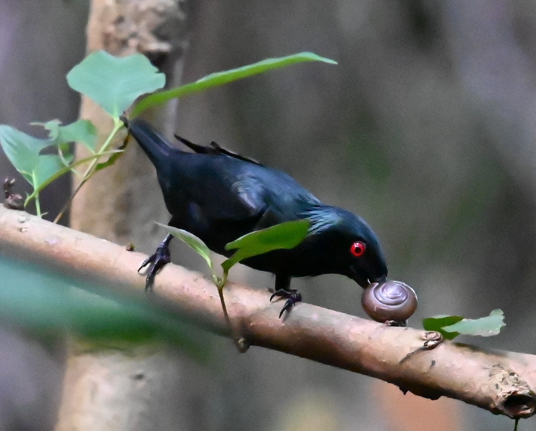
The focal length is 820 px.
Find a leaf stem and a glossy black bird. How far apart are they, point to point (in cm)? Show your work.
Leaf stem: at (90, 167), depth ≈ 62.3 cm
Glossy black bird: at (255, 205), depth ≈ 59.1 cm
Offset across the image ≈ 13.0 cm
Depth offset = 62.3 − 59.1 = 3.2 cm
Straight-line distance = √(offset across the image² + depth offset²) = √(13.0² + 3.2²) = 13.4 cm
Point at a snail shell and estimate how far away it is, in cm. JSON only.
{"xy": [389, 301], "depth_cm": 49.9}
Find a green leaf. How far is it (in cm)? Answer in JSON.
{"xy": [225, 79], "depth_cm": 52.6}
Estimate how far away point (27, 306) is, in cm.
40.7
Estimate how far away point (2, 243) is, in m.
0.567
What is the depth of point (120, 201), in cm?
77.8
